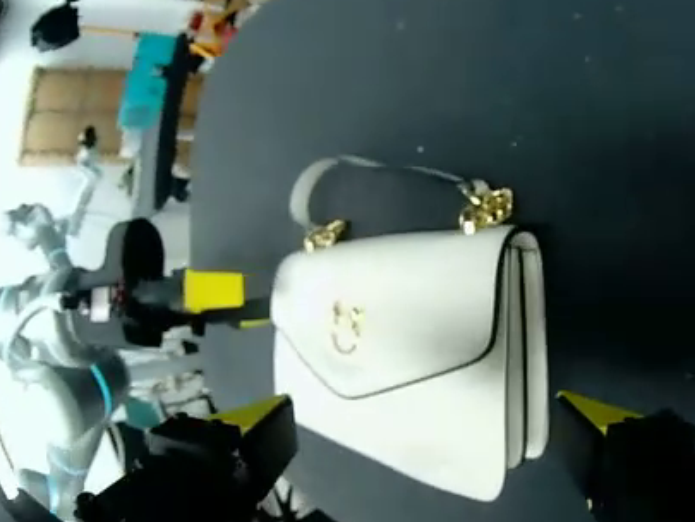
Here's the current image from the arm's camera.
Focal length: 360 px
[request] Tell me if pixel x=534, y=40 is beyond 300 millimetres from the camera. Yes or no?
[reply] No.
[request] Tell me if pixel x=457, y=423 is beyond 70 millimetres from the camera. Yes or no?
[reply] Yes.
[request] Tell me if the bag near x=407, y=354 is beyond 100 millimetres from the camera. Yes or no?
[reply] Yes.
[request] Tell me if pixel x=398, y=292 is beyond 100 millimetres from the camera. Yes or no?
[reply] Yes.
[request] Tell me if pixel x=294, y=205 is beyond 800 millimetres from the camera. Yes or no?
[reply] No.
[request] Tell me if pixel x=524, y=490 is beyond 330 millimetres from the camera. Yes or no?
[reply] No.
